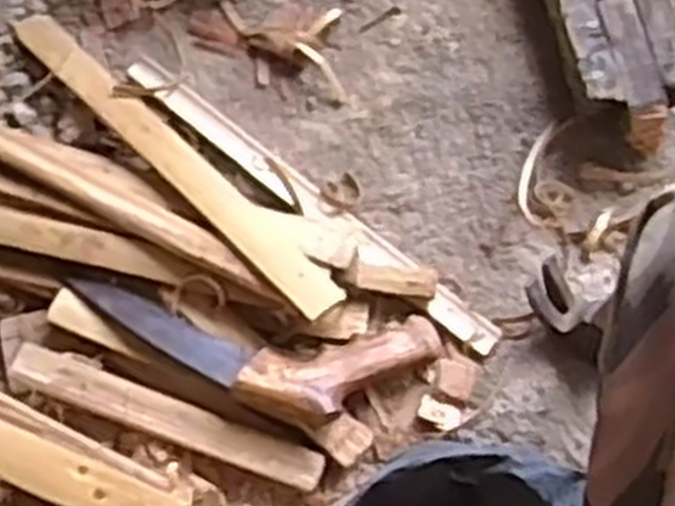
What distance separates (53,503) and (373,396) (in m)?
0.419

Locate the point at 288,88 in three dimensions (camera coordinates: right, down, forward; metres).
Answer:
(-0.042, -0.143, 0.914)

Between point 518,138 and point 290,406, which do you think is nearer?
point 290,406

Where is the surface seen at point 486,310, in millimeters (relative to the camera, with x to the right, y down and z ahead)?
(120, 46, 850)

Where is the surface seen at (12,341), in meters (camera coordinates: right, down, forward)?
(-0.260, 0.071, 0.841)

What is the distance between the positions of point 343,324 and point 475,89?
23.8 centimetres

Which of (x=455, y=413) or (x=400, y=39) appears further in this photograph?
(x=400, y=39)

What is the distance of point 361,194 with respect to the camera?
88.7 cm

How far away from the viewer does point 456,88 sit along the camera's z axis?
905 millimetres

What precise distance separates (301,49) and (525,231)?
0.807 feet

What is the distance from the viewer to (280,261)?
79.3 cm

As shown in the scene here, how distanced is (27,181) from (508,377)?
0.412 m

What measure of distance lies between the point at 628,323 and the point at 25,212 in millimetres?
552

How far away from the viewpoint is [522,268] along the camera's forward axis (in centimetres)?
85.6

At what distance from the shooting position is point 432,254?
0.868 metres

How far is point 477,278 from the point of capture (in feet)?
2.816

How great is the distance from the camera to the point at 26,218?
2.763ft

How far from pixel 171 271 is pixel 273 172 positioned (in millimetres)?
121

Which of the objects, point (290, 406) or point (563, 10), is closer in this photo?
point (290, 406)

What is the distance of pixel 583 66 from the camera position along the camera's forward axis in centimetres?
85.5

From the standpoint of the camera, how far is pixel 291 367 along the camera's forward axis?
31.01 inches
